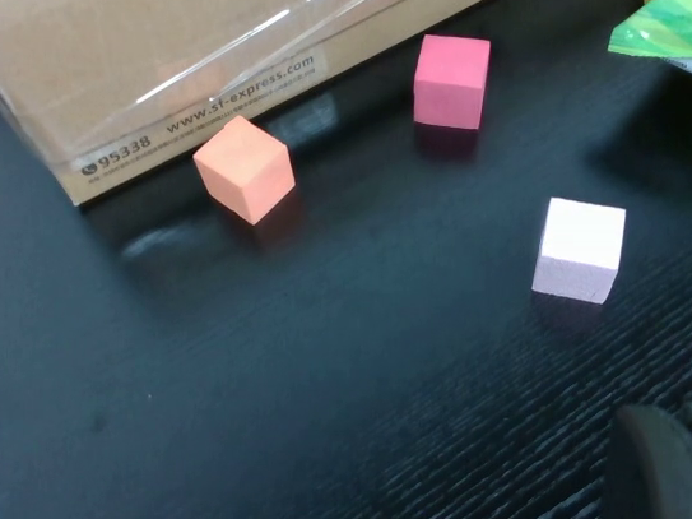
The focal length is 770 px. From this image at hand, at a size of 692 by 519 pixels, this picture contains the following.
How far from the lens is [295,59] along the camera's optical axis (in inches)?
17.78

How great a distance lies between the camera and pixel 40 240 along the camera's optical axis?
44.2 centimetres

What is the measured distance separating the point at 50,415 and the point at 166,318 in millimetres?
72

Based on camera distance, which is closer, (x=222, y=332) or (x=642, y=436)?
(x=642, y=436)

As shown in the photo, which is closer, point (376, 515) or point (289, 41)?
point (376, 515)

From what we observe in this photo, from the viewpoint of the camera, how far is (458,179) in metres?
0.44

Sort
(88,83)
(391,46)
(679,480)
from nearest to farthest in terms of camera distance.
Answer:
(679,480)
(88,83)
(391,46)

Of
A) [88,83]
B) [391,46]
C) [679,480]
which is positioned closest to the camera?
[679,480]

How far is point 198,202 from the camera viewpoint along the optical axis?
44.7 cm

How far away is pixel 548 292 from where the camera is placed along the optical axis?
15.55 inches

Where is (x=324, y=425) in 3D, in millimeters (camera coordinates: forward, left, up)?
(370, 10, -80)

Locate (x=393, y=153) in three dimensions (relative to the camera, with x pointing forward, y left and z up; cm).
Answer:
(45.2, -2.8, 6.2)

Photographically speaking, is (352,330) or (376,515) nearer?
(376,515)

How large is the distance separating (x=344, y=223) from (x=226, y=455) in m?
0.14

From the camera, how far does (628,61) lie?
0.47 metres

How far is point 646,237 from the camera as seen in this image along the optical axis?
408 millimetres

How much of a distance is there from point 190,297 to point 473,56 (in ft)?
0.68

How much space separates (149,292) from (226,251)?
0.151ft

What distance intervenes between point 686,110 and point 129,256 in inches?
13.00

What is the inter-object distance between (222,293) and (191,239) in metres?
0.04

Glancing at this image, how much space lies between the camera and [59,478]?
36.9 cm

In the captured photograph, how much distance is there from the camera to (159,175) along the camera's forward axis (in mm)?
459

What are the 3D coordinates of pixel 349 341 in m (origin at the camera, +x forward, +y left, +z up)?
(0.392, -0.002, -0.042)
